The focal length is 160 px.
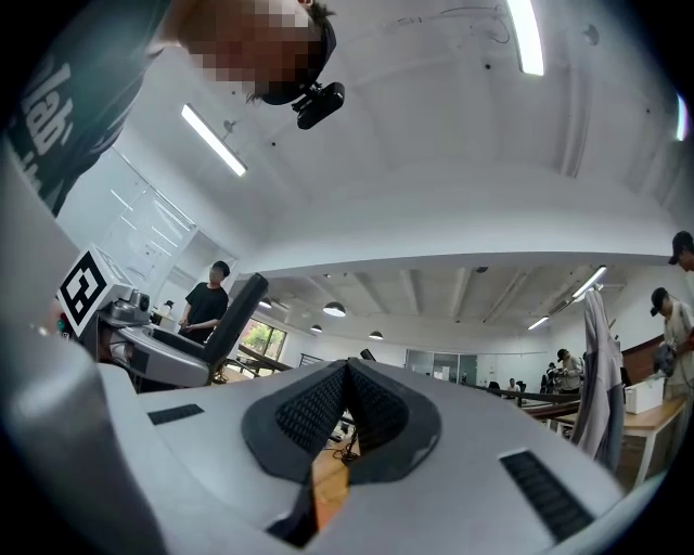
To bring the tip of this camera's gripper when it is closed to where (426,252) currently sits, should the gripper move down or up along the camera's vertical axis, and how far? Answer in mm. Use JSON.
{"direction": "up", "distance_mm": 262}

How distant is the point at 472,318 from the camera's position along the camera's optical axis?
16.568 ft

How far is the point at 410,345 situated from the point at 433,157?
5850 millimetres

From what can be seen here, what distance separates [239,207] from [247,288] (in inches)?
150.53

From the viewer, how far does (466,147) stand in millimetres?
1545

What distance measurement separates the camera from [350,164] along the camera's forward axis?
227.2cm

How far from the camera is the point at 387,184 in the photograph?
2.163 meters

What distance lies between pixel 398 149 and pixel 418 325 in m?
5.824

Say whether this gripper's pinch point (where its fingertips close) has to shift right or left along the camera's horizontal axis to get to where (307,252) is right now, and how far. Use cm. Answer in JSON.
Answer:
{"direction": "left", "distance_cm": 53.6}

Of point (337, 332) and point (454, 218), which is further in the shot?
point (337, 332)

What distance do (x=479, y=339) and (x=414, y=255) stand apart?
588.8 cm

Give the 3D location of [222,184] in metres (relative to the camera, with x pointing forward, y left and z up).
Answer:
(2.524, 2.459, 1.795)

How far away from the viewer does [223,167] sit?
7.354 ft

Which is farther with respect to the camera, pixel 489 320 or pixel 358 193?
pixel 489 320

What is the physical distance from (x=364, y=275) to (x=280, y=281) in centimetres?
307.8

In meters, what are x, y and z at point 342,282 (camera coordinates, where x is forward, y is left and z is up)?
(5.005, 0.173, -0.201)

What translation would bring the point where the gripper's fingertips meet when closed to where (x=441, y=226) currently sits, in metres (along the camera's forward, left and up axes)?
(1.312, -0.912, 0.533)

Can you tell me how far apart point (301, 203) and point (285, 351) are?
5889mm

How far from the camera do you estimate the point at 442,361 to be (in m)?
5.380

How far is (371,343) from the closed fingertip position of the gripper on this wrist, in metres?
6.661

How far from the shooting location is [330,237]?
2.087 m

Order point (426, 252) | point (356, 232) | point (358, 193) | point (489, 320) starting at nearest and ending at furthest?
point (426, 252)
point (356, 232)
point (358, 193)
point (489, 320)

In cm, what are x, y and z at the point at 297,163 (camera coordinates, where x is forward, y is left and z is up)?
(239.1, 84.6, 190.6)

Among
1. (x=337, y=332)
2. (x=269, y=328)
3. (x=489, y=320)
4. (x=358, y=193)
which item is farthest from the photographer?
(x=337, y=332)

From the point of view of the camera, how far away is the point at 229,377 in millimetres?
1094

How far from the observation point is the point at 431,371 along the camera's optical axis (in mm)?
5328

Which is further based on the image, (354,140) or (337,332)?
(337,332)
